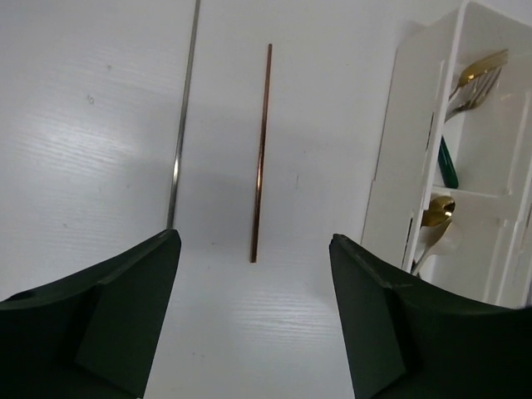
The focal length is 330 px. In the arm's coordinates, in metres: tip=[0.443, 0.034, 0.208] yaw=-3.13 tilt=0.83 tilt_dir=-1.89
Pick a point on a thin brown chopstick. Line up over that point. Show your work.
Thin brown chopstick: pixel (261, 150)
Where the gripper would land: (196, 199)
Offset right in the image ≈ 0.069 m
Offset up in the image ≈ 0.050 m
Image right, in the arm's axes = (cos(yaw), sin(yaw)) = (cos(-3.13), sin(-3.13)) = (-1.000, -0.012)
Image up, in the arm's axes = (-sin(yaw), cos(yaw)) = (0.012, -1.000)
Move = offset right · image right + offset up · image up = 0.069 · (-1.000, -0.012) + 0.050 · (0.012, -1.000) = (-0.068, -0.051) m
Goal = tip + move = (0.443, 0.034) + (-0.068, -0.051) = (0.375, -0.017) m
Distance to move = √((-0.068)² + (-0.051)²) = 0.085 m
Lined up before the move (within 0.02 m)? 0.085 ≥ 0.02, so no
